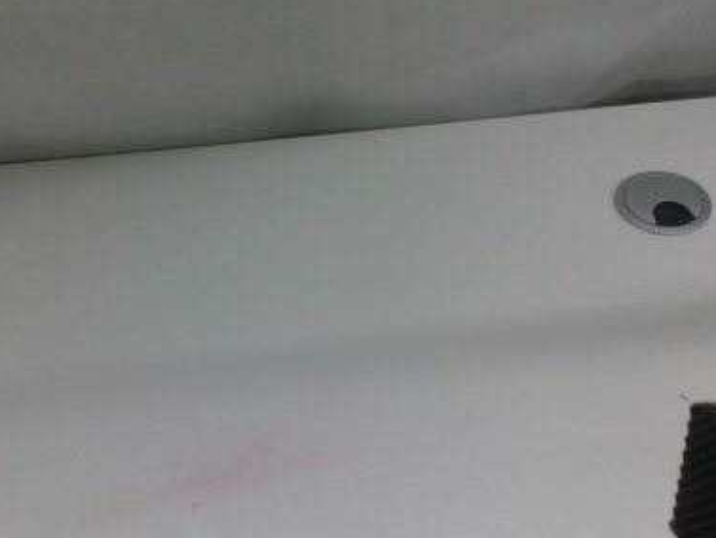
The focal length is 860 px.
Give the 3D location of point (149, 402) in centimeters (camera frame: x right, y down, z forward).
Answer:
(-11.2, 7.1, 45.4)

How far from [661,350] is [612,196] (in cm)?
12.1

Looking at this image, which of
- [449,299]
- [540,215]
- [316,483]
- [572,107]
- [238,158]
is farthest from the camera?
[572,107]

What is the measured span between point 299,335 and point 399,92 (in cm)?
21.6

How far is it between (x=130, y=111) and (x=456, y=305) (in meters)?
0.271

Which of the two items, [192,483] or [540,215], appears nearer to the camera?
[192,483]

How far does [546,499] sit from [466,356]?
0.087m

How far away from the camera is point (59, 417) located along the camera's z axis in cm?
45.1

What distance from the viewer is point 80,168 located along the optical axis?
597 millimetres

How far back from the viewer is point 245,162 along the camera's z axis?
0.588 metres

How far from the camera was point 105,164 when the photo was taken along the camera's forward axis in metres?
0.598

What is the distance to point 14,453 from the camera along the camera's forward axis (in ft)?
1.435

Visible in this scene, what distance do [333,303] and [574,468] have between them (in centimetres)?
15.8

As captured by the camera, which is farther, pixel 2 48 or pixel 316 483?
pixel 2 48

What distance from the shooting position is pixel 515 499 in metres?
0.407

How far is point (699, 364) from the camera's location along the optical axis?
1.490ft

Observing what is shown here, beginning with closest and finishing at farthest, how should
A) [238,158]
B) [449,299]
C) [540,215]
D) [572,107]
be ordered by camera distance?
[449,299], [540,215], [238,158], [572,107]

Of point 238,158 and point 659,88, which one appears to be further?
point 659,88

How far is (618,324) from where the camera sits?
0.474 metres

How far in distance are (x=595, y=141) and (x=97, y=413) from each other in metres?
0.361

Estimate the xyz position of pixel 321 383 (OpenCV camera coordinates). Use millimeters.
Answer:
(-19, 61, 457)

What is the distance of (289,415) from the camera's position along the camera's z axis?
44.4cm

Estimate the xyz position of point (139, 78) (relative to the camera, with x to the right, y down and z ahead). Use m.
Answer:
(-0.148, -0.129, 0.572)
